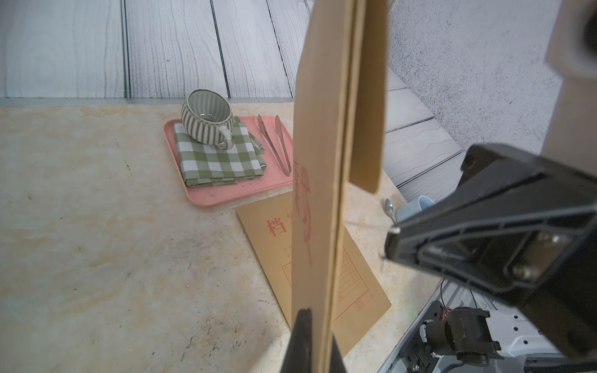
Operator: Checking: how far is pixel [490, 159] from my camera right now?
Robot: The depth is 122 millimeters.
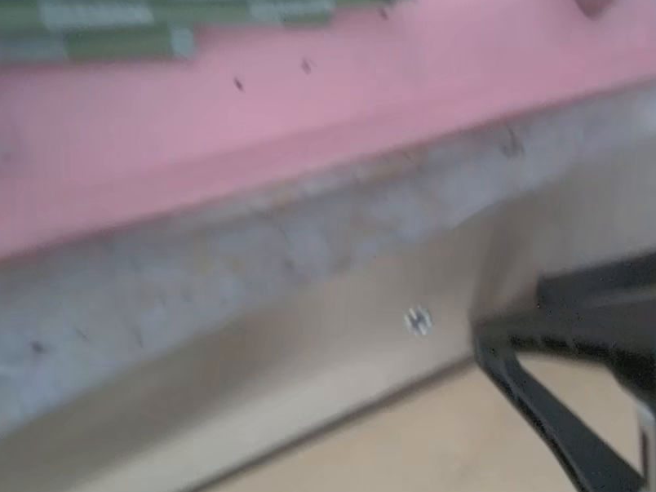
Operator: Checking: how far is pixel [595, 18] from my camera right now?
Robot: The depth is 178 millimeters.
